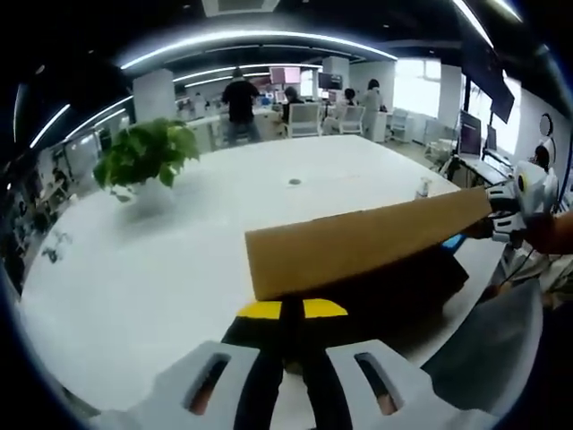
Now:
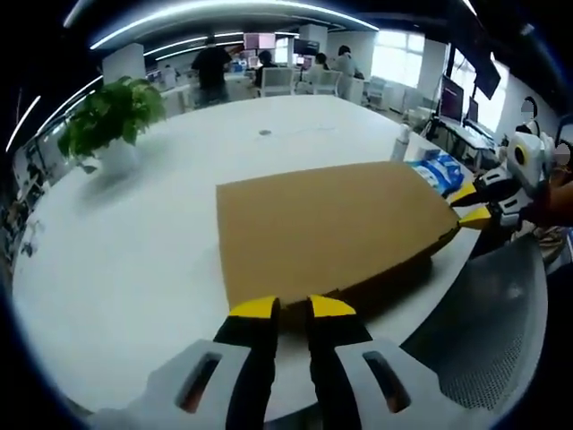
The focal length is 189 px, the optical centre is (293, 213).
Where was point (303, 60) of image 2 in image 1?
[327, 95]
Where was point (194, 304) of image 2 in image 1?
hidden
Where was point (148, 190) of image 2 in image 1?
[185, 232]
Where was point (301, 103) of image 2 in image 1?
[328, 147]
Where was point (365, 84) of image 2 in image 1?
[388, 117]
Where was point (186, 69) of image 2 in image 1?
[215, 98]
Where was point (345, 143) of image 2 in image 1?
[369, 194]
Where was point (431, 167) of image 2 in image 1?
hidden
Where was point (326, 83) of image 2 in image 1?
[351, 119]
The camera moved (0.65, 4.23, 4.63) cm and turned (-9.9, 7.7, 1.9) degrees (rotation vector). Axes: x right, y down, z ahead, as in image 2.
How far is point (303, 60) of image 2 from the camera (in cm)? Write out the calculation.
In image 1: (327, 95)
Lens distortion: too large to triangulate
Estimated depth ≈ 277.8 cm
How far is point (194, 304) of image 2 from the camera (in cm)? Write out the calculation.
In image 1: hidden, so can't triangulate
Estimated depth ≈ 19.3 cm
